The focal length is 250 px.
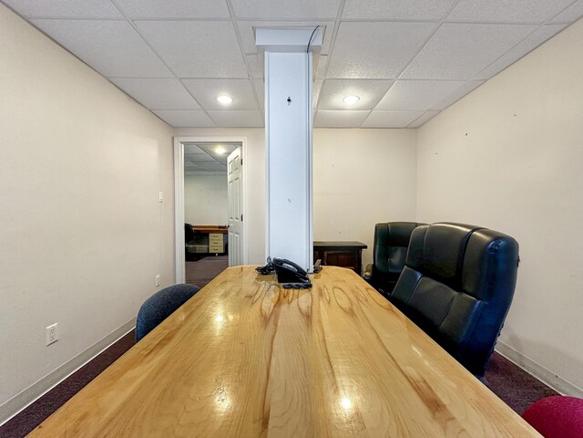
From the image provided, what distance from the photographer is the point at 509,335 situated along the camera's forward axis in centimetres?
196

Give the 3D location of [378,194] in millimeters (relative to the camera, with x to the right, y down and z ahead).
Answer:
(1194, -331, 3381)

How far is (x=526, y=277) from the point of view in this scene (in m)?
1.83

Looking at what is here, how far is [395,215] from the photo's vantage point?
3.38m

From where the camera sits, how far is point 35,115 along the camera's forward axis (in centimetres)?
155

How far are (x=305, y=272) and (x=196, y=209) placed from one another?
6.16m

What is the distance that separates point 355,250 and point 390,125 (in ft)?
5.65

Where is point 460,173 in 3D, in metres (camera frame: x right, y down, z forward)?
(1.74, -0.46, 2.54)

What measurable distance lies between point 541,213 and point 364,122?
2035mm

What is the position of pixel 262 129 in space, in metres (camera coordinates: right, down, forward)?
(-0.39, -1.21, 3.31)

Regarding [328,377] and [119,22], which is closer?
[328,377]

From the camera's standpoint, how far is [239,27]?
1.54 m

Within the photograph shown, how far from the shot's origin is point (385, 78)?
210 centimetres

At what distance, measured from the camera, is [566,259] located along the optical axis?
1.57 m

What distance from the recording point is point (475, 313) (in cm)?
79

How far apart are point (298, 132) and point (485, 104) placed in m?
1.87

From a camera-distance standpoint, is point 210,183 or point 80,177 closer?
point 80,177

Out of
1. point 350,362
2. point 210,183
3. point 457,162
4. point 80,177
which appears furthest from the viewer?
point 210,183

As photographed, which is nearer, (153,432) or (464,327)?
(153,432)

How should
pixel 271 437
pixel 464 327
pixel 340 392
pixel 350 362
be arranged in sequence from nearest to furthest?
pixel 271 437 < pixel 340 392 < pixel 350 362 < pixel 464 327

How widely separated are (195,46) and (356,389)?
211 centimetres

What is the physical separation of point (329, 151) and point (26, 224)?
117 inches

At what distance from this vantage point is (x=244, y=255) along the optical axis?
10.8ft
